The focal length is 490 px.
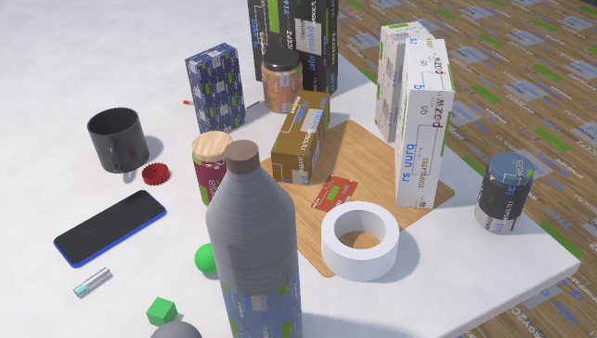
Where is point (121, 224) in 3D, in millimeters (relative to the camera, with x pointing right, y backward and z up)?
(-280, -792, -87)

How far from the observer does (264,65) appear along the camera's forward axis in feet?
3.171

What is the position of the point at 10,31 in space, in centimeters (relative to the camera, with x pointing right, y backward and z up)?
(-78.6, -136.6, 37.8)

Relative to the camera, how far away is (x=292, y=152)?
813 millimetres

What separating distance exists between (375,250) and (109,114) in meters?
0.549

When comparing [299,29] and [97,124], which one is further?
[299,29]

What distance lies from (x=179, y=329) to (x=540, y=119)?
1.888m

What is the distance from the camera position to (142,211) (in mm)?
812

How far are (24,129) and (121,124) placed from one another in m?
0.237

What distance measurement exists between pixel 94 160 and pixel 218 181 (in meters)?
0.304

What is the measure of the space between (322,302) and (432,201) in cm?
24.9

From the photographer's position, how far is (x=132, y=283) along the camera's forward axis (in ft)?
2.346

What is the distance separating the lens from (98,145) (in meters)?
0.860

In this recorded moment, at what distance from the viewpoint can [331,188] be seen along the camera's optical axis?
0.842 meters

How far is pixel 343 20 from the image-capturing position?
2.808 metres

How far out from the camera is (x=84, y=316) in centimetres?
67.9

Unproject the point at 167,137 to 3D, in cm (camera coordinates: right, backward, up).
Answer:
(-25.6, -97.2, 6.1)

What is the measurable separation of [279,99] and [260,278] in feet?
1.844

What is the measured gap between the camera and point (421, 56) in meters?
0.722
